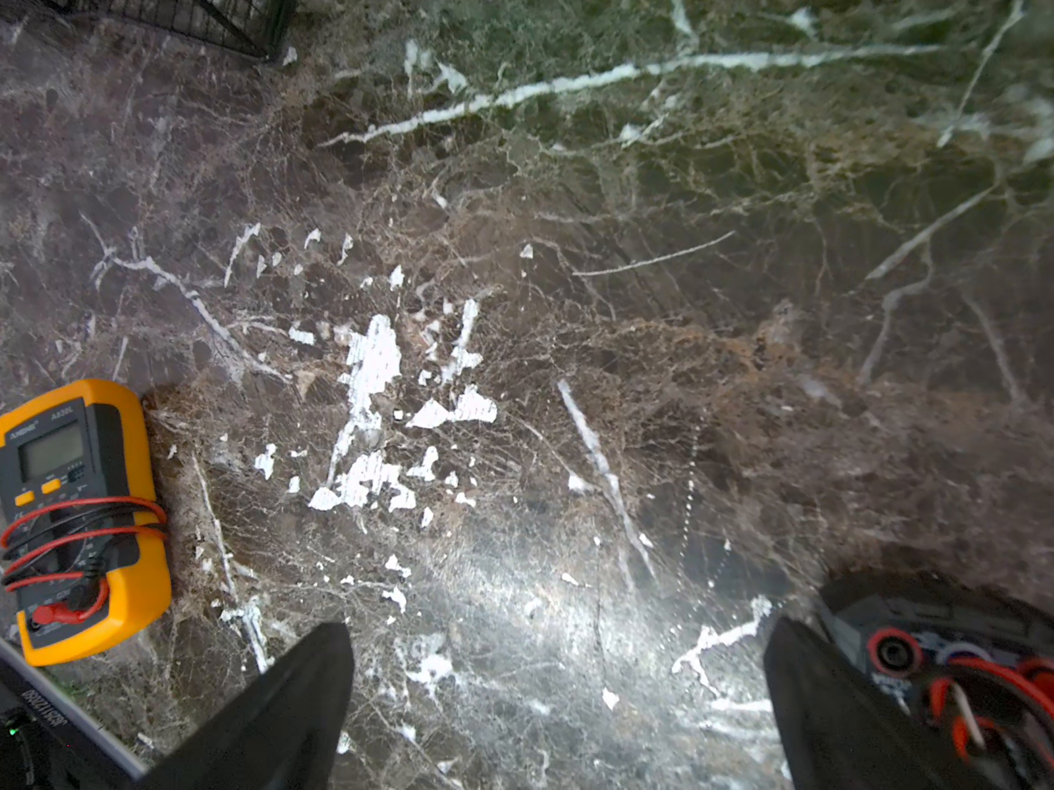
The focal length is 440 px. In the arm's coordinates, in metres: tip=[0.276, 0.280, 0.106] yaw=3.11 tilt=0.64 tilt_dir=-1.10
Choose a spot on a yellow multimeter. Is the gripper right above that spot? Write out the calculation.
Yellow multimeter: pixel (85, 574)
Going straight down, the gripper lands at: (634, 548)
Offset right in the image ≈ -0.276 m
Offset up in the image ≈ -0.027 m
Image right, in the arm's axes = (cos(yaw), sin(yaw)) = (cos(3.11), sin(3.11)) = (-1.000, 0.032)
Image up, in the arm's axes = (-sin(yaw), cos(yaw)) = (-0.032, -1.000)
Move = offset right · image right + offset up · image up = -0.276 · (-1.000, 0.032) + (-0.027) · (-0.032, -1.000) = (0.277, 0.018) m
Goal = tip + move = (0.276, 0.280) + (0.277, 0.018) = (0.553, 0.298) m
Length of the move = √(0.277² + 0.018²) = 0.278 m
Lined up (within 0.02 m)? 0.278 ≥ 0.02, so no
